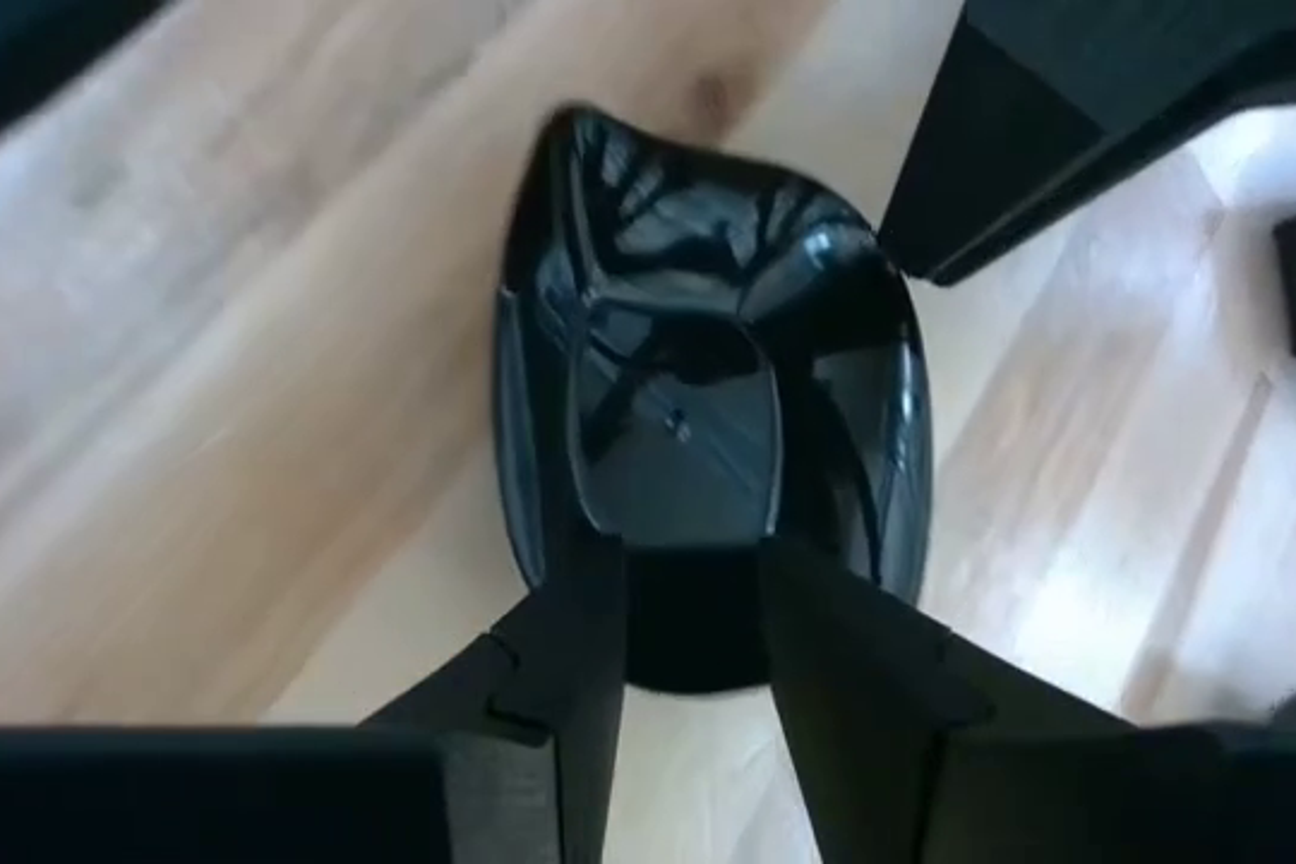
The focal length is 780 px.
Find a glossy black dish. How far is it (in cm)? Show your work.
Position in the image: (714, 404)
Edge pixels: (712, 154), (712, 690)
Size in pixels = 690 - 154 = 536 px
Real size: about 8.4 cm
Distance from the camera = focal length * real size / size in pixels = 780 * 8.4 / 536 = 12.2 cm
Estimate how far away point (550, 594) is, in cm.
8.5
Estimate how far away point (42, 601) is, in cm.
10.6
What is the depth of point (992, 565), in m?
0.187
